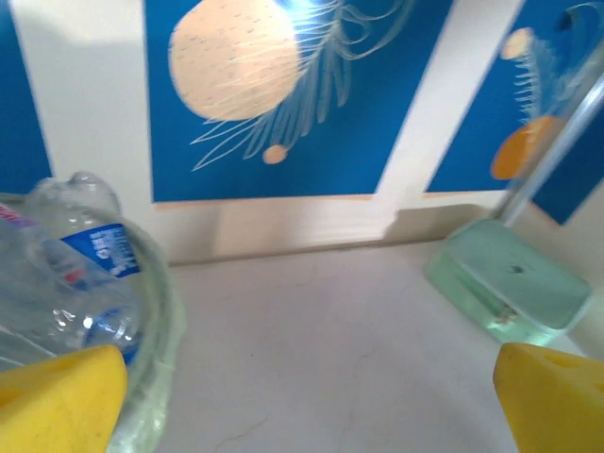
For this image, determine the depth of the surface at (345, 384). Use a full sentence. In camera coordinates, the surface at (345, 384) has a depth of 55.8 cm.
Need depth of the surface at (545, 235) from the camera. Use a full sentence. Looking through the camera, the surface at (545, 235) is about 84.7 cm away.
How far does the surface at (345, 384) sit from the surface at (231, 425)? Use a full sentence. As the crow flies, the surface at (231, 425) to the surface at (345, 384) is 17.7 cm.
